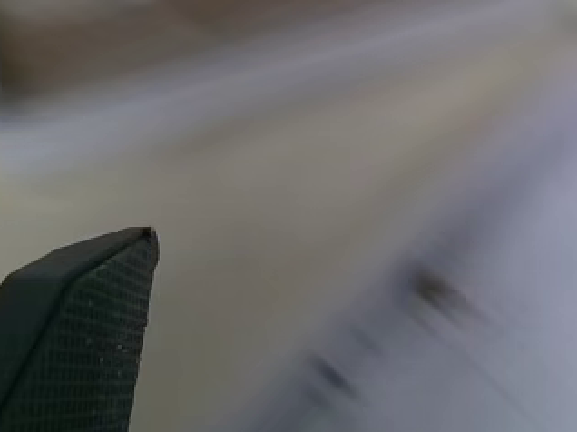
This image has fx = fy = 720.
Would you say the spot at (548, 416) or the spot at (140, 291) is farther from the camera?
a) the spot at (548, 416)
b) the spot at (140, 291)
a

Estimate how far the spot at (403, 333) lies from the spot at (528, 274) in the physical scene.
a) 3.9 centimeters
b) 0.8 centimeters
c) 1.8 centimeters
d) 8.4 centimeters
a

What's the camera's distance to the spot at (403, 333)?
a) 27.1 centimeters
b) 10.9 centimeters
c) 42.7 centimeters
d) 17.2 centimeters
d

